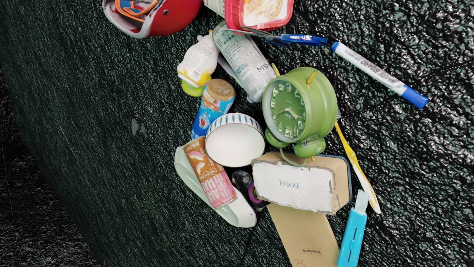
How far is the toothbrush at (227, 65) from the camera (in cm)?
66.7
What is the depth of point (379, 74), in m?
0.45
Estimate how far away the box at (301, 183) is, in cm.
59.0
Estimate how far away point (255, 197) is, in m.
0.68
